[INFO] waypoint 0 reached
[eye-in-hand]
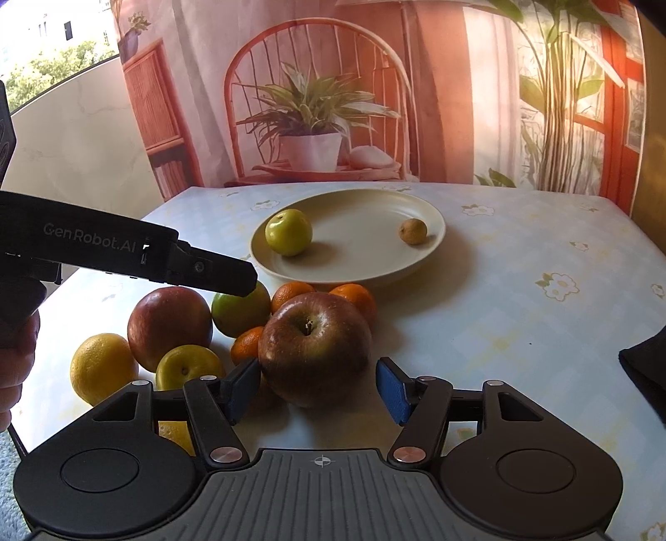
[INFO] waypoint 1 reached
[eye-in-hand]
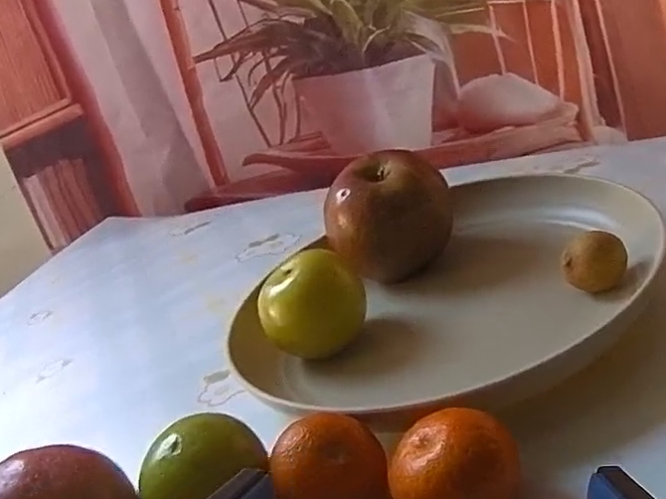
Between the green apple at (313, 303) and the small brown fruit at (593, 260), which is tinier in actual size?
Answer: the small brown fruit
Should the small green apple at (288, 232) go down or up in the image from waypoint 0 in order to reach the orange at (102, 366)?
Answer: down
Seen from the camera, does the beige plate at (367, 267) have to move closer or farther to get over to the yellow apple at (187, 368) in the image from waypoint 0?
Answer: closer
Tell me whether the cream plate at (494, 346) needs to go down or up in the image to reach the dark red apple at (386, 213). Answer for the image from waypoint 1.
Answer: up
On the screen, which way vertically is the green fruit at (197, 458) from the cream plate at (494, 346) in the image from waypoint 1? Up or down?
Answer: down
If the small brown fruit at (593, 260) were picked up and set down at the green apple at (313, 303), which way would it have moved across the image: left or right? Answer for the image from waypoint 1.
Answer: left
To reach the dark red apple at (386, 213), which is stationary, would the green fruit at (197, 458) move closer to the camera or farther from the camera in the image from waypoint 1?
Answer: farther
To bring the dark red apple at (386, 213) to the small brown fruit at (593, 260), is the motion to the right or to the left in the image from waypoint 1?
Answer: right
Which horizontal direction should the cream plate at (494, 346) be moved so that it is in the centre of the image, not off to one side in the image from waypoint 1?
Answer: left
